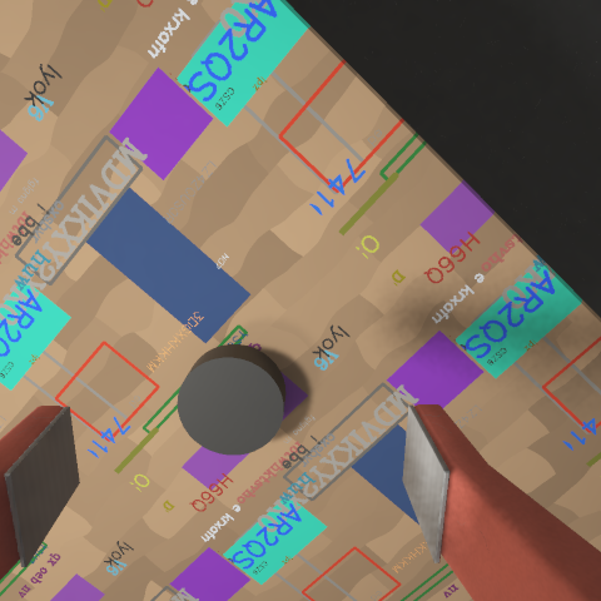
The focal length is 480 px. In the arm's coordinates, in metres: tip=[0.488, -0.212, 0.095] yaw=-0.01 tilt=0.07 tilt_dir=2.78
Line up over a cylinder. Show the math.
Cylinder: at (232, 400)
Spot straight below the gripper: (277, 305)
Gap right in the picture ~ -0.023 m
Gap up in the picture ~ -0.046 m
Picture right, in the arm's axes = (cos(yaw), sin(yaw)) = (cos(-0.01), sin(-0.01)) = (1.000, -0.010)
Picture up, in the arm's axes = (-sin(yaw), cos(yaw)) = (0.010, 1.000)
Move = gap right * picture right + gap up * picture up = -0.023 * (1.000, -0.010) + (-0.046) * (0.010, 1.000) = (-0.023, -0.046) m
Target = tip + move = (0.488, -0.212) + (-0.023, -0.046) = (0.465, -0.258) m
Distance to move = sqrt((-0.023)**2 + (-0.046)**2) = 0.051 m
Lined up to begin with (within 0.02 m)? 0.051 >= 0.02, so no
